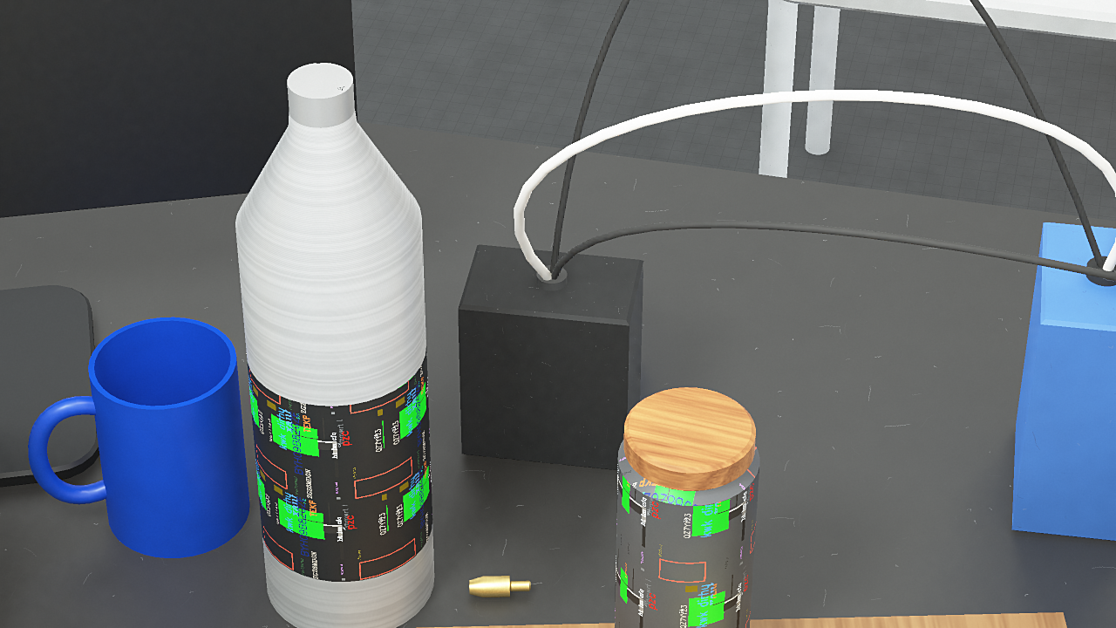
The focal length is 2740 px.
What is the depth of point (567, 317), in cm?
144.7
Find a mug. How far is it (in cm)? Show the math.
Location: (159, 450)
Edges: (125, 326), (145, 554)
Size in pixels = sqrt((145 - 125)**2 + (554 - 326)**2) = 229 px
Real size ~ 12.2 cm
Distance from the camera = focal length * real size / size in pixels = 2740 * 12.2 / 229 = 146.0 cm
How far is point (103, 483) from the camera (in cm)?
145.3
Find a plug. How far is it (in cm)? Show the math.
Location: (496, 586)
Edges: (469, 586), (530, 586)
Size in pixels = 530 - 469 = 61 px
Real size ~ 3.2 cm
Distance from the camera = focal length * real size / size in pixels = 2740 * 3.2 / 61 = 143.7 cm
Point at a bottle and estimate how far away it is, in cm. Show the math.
Location: (337, 368)
Edges: (246, 349), (425, 342)
Size in pixels = sqrt((425 - 246)**2 + (349 - 342)**2) = 179 px
Real size ~ 8.6 cm
Distance from the camera = focal length * real size / size in pixels = 2740 * 8.6 / 179 = 131.6 cm
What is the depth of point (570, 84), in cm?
326.7
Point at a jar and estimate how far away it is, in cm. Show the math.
Location: (686, 512)
Edges: (617, 506), (756, 509)
Size in pixels = sqrt((756 - 617)**2 + (509 - 506)**2) = 139 px
Real size ~ 6.7 cm
Distance from the camera = focal length * real size / size in pixels = 2740 * 6.7 / 139 = 132.1 cm
